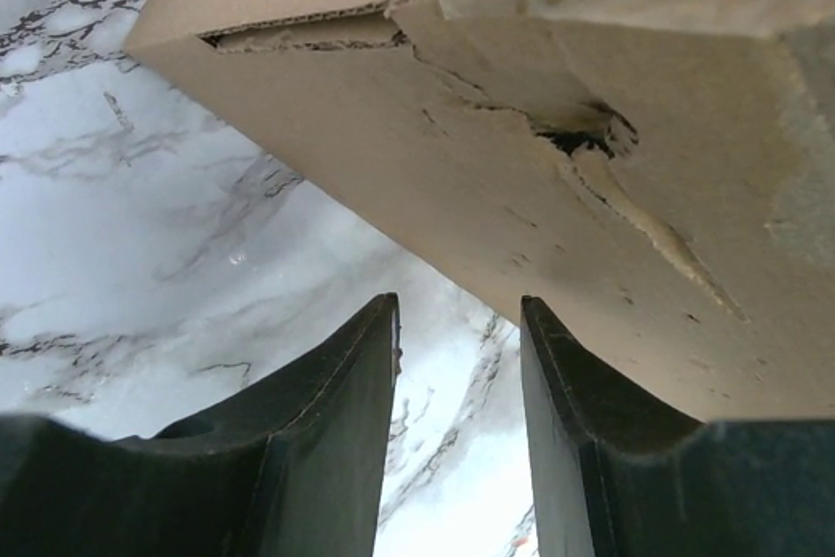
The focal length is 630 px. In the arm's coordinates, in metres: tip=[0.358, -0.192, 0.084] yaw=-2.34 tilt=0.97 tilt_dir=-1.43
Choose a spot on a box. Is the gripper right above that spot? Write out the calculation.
Box: pixel (766, 142)
Spot straight below the gripper: (322, 265)
Offset right in the picture ≈ -0.016 m (measured parallel to the ground, though from here the point appears right of the landing spot)
Offset up in the picture ≈ 0.041 m
Picture right, in the arm's axes = (cos(yaw), sin(yaw)) = (cos(-2.34), sin(-2.34)) = (-0.696, -0.718)
Picture up, in the arm's axes = (-sin(yaw), cos(yaw)) = (0.718, -0.696)
Move = offset right × picture right + offset up × picture up = -0.016 × (-0.696, -0.718) + 0.041 × (0.718, -0.696) = (0.041, -0.017) m
New position = tip + move = (0.358, -0.192) + (0.041, -0.017) = (0.399, -0.209) m
Length of the move = √(0.041² + (-0.017)²) = 0.044 m
Lined up (within 0.02 m)? 0.044 ≥ 0.02, so no
